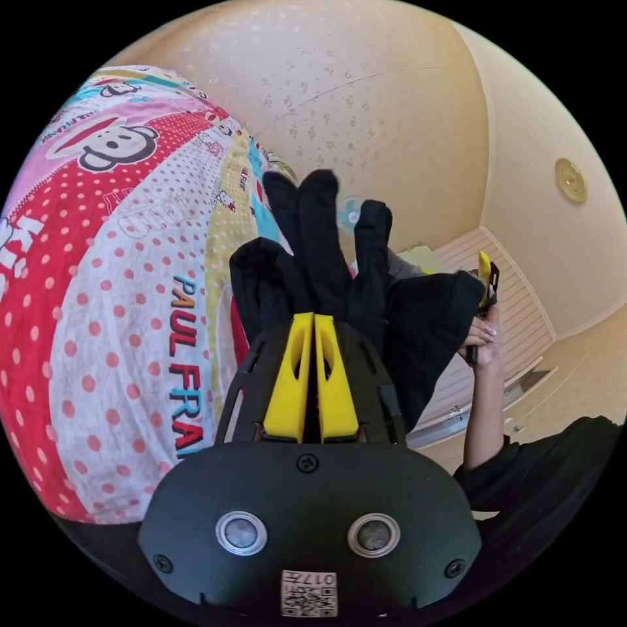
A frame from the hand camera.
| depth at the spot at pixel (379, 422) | 6.3 centimeters |
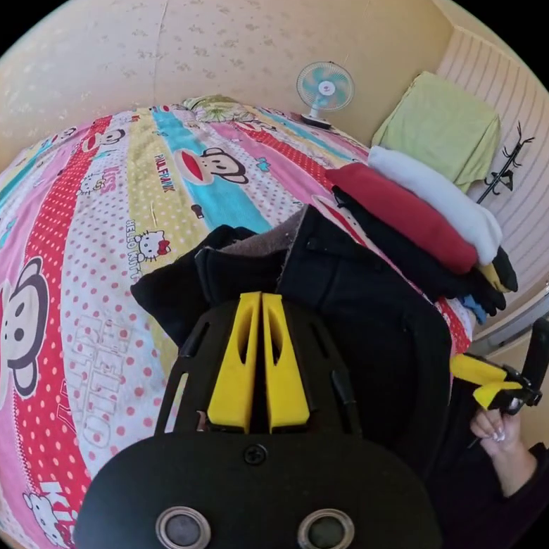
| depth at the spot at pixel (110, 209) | 25.8 centimeters |
